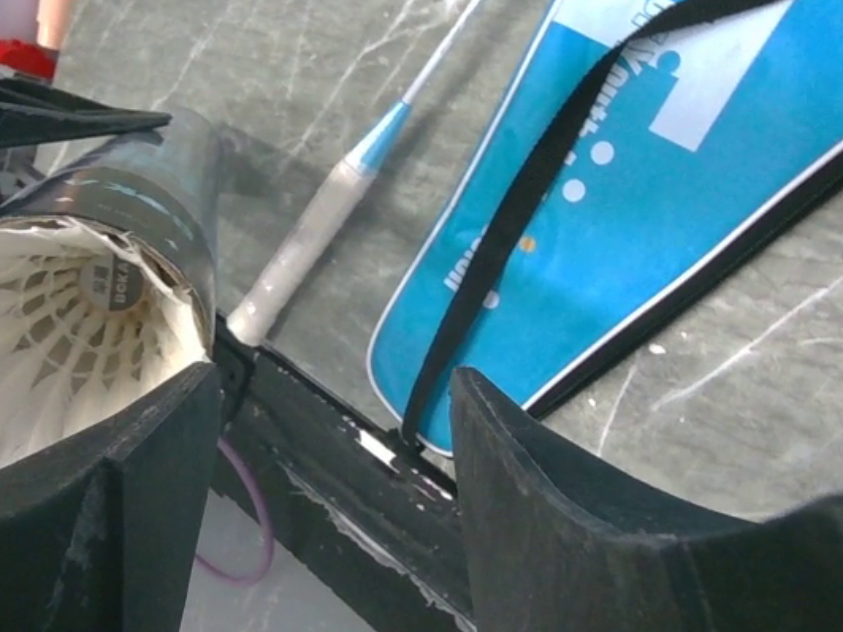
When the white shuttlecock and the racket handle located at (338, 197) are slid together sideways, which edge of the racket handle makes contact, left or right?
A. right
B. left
B
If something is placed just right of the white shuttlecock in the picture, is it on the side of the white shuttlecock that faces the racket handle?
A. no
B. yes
B
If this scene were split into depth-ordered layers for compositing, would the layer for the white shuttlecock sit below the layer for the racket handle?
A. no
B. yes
A
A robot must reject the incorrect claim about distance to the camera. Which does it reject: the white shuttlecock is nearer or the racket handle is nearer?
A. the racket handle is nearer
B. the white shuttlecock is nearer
A
